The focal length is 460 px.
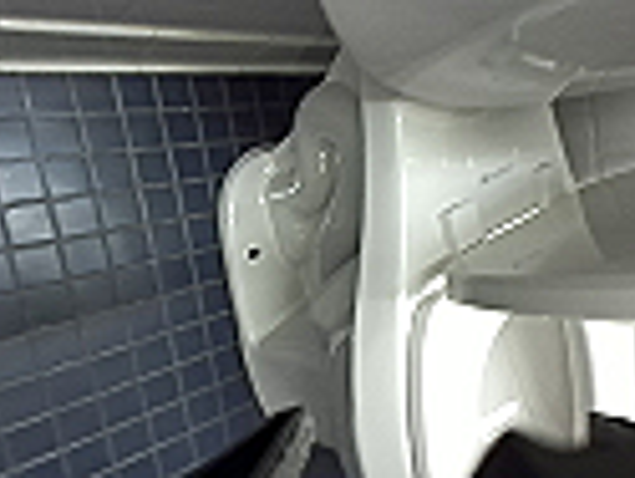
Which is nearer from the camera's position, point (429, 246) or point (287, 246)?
point (429, 246)

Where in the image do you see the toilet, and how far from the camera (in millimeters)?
(378, 256), 375 millimeters

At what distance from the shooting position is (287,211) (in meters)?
0.743

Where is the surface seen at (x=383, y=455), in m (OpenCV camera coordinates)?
(0.056, 0.181, 0.373)

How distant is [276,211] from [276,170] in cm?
6.6

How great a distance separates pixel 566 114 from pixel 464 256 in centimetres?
33.5

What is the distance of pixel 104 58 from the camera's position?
2.126 ft

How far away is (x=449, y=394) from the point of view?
368mm

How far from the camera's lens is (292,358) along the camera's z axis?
659 millimetres

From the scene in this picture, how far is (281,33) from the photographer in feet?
2.403

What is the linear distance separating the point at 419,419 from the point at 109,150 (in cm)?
55.1

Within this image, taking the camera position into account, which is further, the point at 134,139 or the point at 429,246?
the point at 134,139

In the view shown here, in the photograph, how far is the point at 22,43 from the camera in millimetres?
560

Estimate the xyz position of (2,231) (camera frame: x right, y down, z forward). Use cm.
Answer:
(-38.5, -0.9, 59.1)

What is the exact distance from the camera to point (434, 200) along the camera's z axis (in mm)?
379

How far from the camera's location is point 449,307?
36.9cm

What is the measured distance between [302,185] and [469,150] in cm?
31.6

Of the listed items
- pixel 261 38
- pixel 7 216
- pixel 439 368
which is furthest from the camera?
pixel 261 38
